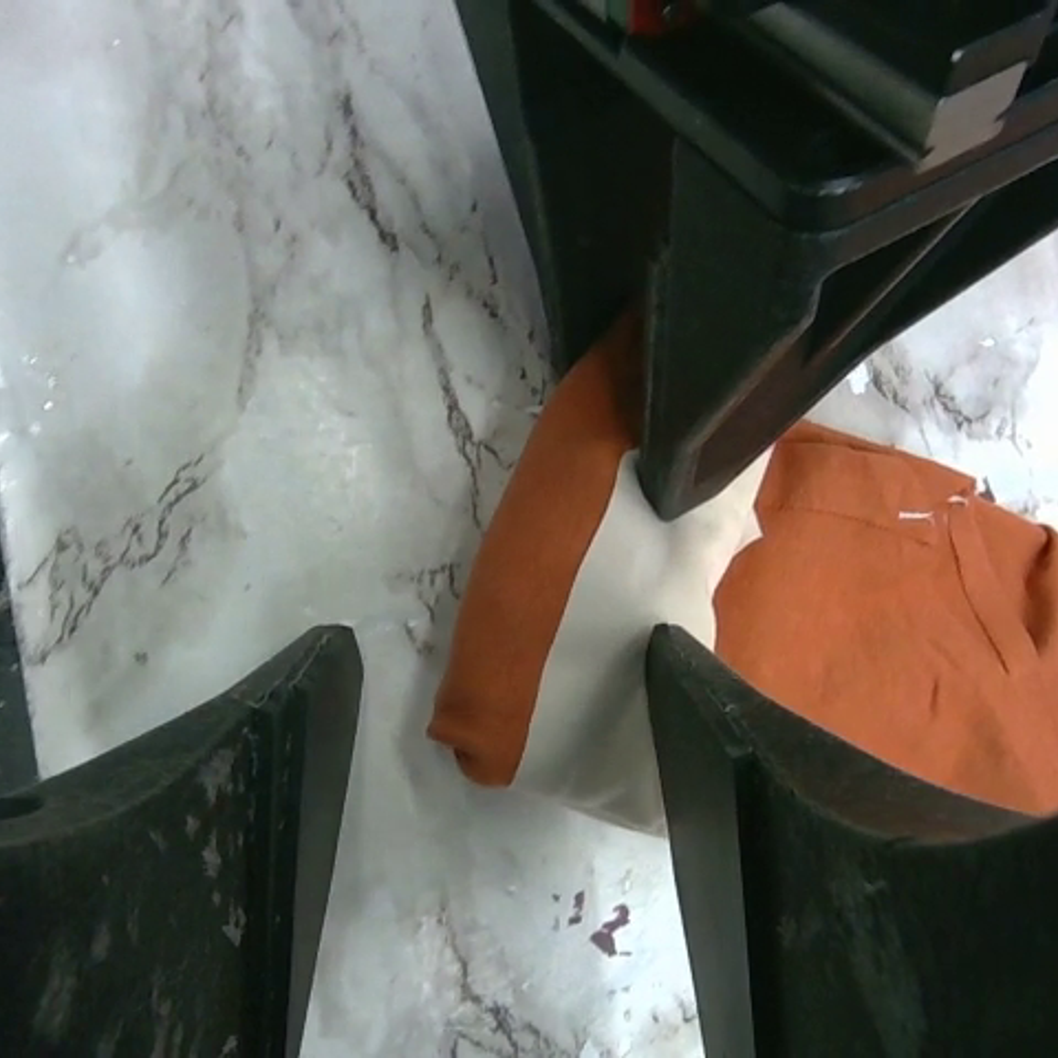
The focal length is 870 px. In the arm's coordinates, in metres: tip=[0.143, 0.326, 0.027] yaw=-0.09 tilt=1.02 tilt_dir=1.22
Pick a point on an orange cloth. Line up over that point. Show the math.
Orange cloth: at (1017, 666)
Spot straight below the gripper: (502, 648)
Error right in the picture ≈ 0.126 m
Error up in the picture ≈ -0.009 m
Picture right, in the arm's axes = (cos(yaw), sin(yaw)) = (cos(-0.09), sin(-0.09)) = (0.996, -0.090)
Picture up, in the arm's axes = (-sin(yaw), cos(yaw)) = (0.090, 0.996)
Move = error right * picture right + error up * picture up = 0.126 * (0.996, -0.090) + (-0.009) * (0.090, 0.996) = (0.125, -0.020) m
New position = tip + move = (0.143, 0.326) + (0.125, -0.020) = (0.268, 0.306) m
Distance to move = sqrt(0.125^2 + (-0.020)^2) = 0.127 m
Lined up to begin with (within 0.02 m)? 0.127 >= 0.02, so no
